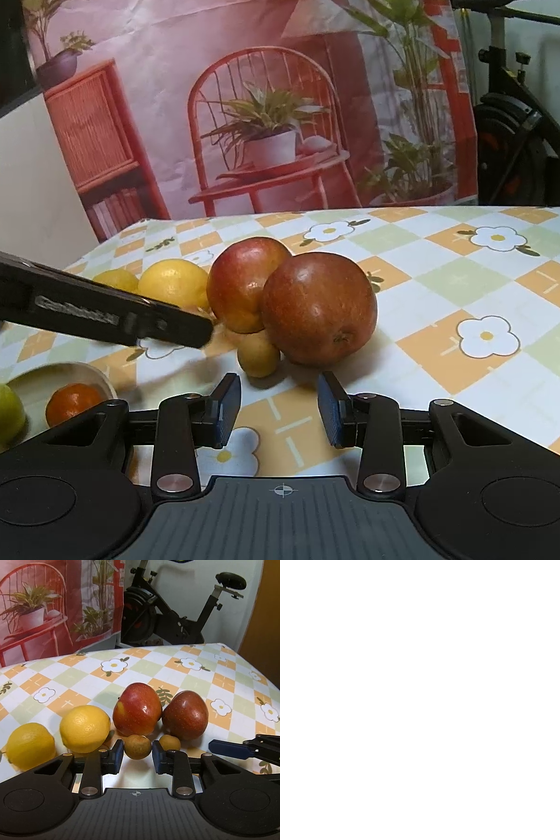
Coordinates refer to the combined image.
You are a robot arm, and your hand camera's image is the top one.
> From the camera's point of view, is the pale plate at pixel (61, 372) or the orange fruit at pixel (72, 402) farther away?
the pale plate
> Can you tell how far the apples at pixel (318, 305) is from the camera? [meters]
0.175 meters
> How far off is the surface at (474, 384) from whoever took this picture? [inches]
6.1 inches
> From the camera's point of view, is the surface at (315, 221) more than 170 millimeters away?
yep
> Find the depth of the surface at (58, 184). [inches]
39.7 inches
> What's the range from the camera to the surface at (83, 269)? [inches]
19.9 inches
